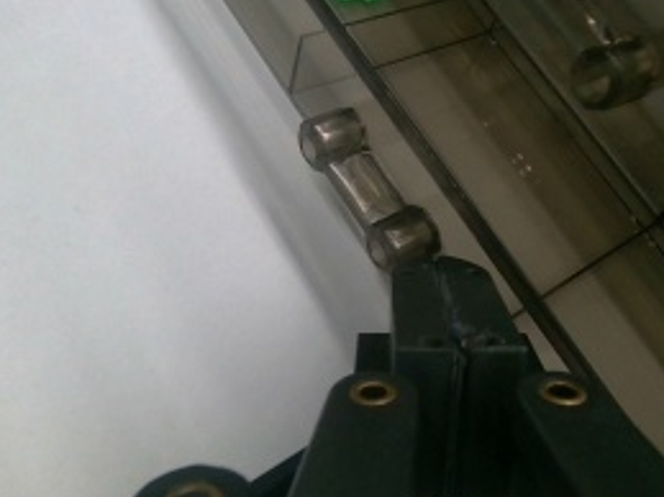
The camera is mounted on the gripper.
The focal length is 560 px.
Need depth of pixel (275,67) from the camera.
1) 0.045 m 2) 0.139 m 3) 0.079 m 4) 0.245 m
2
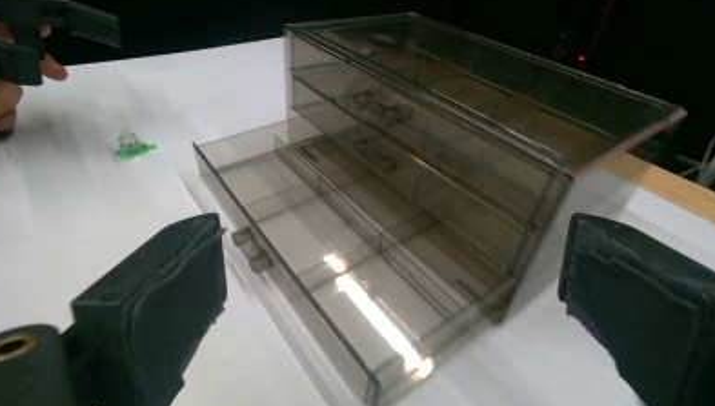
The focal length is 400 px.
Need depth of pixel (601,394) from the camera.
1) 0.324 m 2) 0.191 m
2
